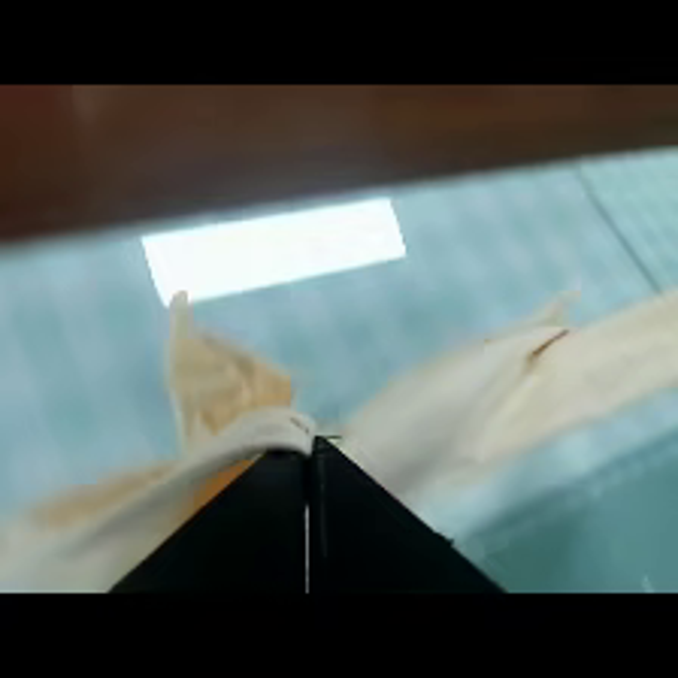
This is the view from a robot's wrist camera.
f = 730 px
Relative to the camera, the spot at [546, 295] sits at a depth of 887 mm.
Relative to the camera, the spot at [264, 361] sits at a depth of 711 mm.
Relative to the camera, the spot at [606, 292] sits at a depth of 926 mm.
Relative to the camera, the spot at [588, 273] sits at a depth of 933 mm.
